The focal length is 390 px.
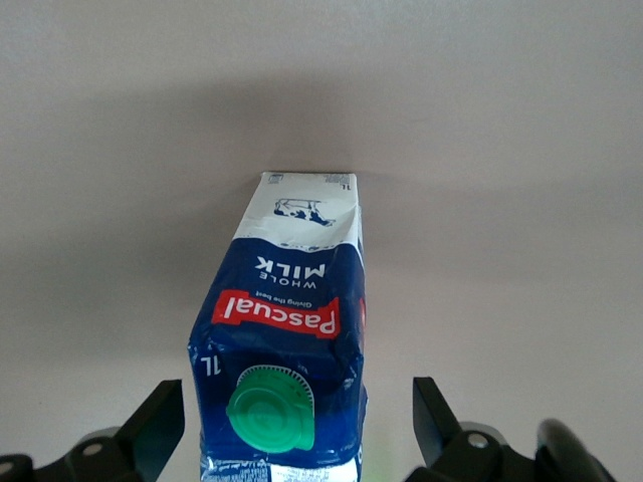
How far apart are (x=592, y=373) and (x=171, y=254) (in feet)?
1.456

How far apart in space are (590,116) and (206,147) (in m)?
0.293

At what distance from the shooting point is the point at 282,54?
27.3cm

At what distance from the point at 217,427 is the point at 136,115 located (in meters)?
0.243

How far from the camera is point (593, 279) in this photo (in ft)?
1.161

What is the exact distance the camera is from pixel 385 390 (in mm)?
422

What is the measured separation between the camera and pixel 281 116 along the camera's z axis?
0.293 metres

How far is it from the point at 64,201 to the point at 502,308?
406 mm

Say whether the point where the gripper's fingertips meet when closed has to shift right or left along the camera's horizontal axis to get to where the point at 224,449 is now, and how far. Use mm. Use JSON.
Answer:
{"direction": "left", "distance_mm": 30}

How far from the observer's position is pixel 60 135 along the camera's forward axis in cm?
30.2

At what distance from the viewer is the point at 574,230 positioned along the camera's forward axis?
0.331 m

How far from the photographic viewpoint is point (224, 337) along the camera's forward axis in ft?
0.505

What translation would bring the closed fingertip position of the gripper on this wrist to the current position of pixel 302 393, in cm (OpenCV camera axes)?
(0.3, -0.4, -2.1)

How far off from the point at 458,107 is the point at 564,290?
8.03 inches

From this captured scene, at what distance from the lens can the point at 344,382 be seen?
146 millimetres

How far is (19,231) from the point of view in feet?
1.120

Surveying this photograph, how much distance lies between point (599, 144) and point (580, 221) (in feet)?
0.215

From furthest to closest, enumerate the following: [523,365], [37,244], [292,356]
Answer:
[523,365], [37,244], [292,356]

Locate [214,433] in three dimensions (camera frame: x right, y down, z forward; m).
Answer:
(-0.044, 0.076, 0.154)

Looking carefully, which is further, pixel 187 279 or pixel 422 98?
pixel 187 279

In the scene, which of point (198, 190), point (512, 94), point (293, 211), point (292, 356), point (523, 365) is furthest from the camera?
point (523, 365)

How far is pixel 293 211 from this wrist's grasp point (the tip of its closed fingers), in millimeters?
114

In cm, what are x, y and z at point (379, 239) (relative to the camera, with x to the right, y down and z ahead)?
(4.8, -0.3, 33.9)

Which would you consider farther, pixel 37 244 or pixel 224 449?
pixel 37 244

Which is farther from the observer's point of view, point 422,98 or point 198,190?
point 198,190

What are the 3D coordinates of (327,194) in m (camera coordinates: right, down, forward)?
(0.002, -0.033, 0.268)

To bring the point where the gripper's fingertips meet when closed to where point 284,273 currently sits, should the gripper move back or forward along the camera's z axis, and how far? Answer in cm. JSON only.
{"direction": "forward", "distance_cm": 3.1}
